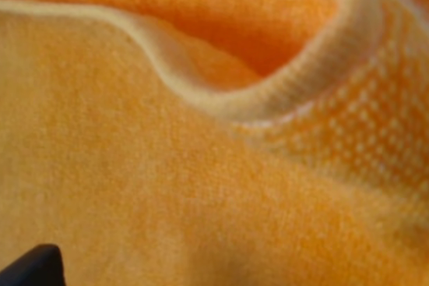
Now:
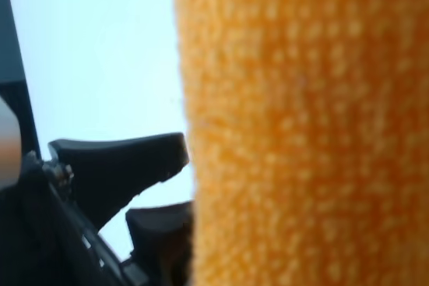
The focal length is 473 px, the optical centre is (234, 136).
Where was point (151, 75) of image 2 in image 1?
out of view
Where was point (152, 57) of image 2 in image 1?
out of view
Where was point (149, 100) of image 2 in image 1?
out of view
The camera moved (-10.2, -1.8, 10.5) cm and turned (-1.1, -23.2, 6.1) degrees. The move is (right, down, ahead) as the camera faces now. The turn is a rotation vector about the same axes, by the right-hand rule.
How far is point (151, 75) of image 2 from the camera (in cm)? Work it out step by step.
Match in image 1: out of view, so can't triangulate
Depth ≈ 29.8 cm
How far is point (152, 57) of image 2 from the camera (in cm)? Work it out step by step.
Match in image 1: out of view, so can't triangulate
Depth ≈ 29.4 cm
